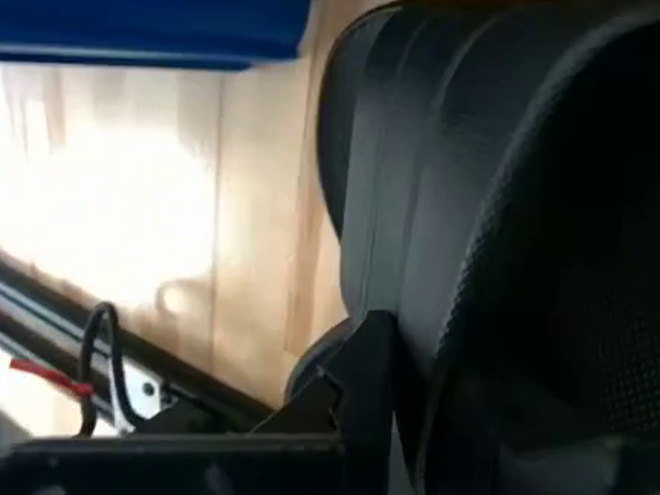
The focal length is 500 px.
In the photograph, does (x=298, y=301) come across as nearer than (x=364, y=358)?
No

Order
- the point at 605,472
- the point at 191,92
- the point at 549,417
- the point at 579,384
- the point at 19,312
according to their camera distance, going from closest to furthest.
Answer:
1. the point at 605,472
2. the point at 549,417
3. the point at 579,384
4. the point at 191,92
5. the point at 19,312

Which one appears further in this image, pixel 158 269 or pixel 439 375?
pixel 158 269

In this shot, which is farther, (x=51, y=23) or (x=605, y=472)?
(x=51, y=23)

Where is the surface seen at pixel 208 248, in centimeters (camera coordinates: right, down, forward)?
(-7.5, 0.0, 31.2)

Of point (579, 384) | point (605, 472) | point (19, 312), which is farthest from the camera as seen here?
point (19, 312)

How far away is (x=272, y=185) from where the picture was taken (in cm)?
27.0

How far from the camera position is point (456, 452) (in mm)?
70

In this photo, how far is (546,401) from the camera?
65 millimetres

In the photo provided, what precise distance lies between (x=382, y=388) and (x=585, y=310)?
88 mm

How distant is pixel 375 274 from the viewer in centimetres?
11.4

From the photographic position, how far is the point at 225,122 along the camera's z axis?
27.5 cm

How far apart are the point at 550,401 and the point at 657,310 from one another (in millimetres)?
84

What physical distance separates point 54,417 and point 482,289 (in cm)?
54.2

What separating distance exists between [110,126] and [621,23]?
0.320m

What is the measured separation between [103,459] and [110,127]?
0.330 m

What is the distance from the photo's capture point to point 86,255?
38.6cm

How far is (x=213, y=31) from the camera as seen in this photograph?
207 mm

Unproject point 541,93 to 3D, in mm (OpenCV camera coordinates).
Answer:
(31, -22, 69)

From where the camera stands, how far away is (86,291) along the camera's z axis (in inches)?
15.70

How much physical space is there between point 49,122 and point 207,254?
16.0 centimetres

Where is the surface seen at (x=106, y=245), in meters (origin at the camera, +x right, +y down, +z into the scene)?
(-0.162, -0.002, 0.369)

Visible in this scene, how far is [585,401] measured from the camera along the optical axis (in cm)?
12.6
